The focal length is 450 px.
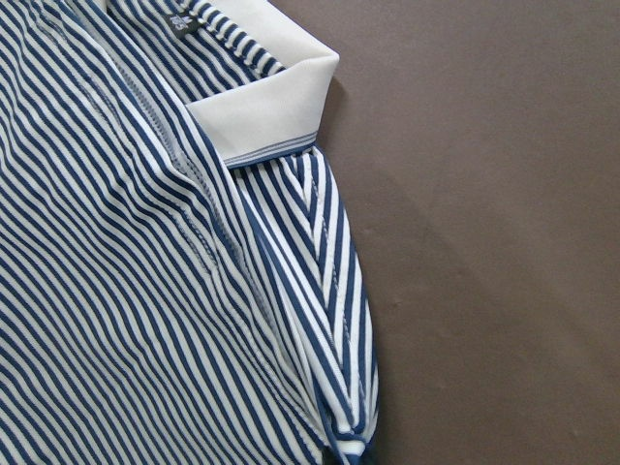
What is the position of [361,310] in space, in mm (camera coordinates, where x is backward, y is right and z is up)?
(-196, 22, -35)

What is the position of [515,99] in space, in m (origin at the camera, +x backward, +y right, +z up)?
(-0.203, 0.093, 0.060)

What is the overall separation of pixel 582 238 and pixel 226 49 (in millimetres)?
189

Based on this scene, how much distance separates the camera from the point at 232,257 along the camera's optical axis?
205 millimetres

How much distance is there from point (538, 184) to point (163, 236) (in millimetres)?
176

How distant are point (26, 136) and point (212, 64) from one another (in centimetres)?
10.8

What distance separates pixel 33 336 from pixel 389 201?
0.658ft

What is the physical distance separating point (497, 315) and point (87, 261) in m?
0.203

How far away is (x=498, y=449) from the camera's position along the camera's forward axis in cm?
19.6

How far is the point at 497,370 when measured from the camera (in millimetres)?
198

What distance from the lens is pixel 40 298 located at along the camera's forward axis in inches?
9.43

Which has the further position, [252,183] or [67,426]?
[67,426]

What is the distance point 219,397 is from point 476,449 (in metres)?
0.117

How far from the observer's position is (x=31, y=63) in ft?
0.803

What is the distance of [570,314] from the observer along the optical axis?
194 mm

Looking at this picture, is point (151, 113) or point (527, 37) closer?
point (527, 37)

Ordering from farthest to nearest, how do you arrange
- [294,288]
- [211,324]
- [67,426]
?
[67,426] > [211,324] > [294,288]

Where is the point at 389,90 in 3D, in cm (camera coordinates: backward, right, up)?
(-21.4, 3.8, 6.7)

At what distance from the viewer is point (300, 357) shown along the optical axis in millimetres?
180

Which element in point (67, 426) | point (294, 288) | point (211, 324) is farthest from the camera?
point (67, 426)

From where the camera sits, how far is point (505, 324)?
0.198m

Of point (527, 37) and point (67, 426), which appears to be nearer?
point (527, 37)

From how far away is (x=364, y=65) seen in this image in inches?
8.52
